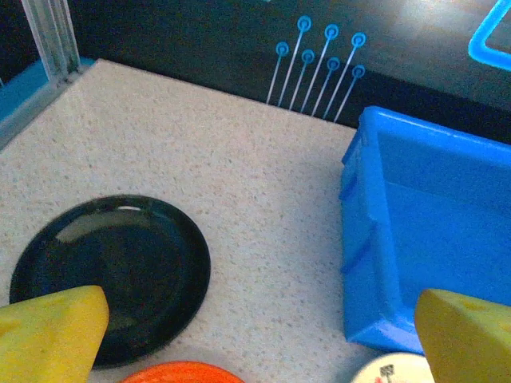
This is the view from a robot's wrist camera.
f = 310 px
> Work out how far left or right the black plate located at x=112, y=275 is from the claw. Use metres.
Left 0.126 metres
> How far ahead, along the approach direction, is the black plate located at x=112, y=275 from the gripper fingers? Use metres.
0.133 metres
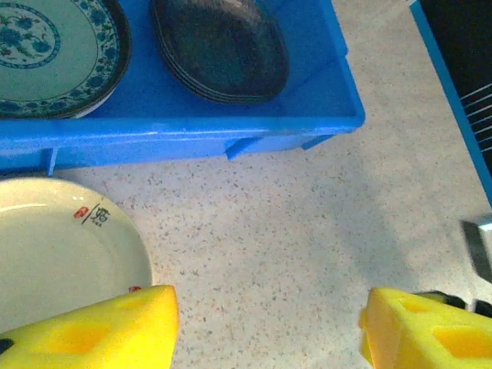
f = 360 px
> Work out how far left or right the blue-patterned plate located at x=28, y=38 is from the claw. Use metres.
Left 0.180 metres
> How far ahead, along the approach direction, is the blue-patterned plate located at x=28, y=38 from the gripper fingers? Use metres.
0.206 metres
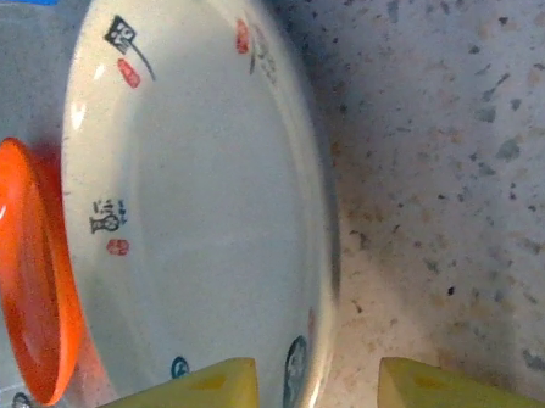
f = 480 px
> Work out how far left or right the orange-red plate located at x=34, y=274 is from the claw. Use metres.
Left 0.172 metres
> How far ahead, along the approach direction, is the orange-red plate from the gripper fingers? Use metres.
0.174 metres
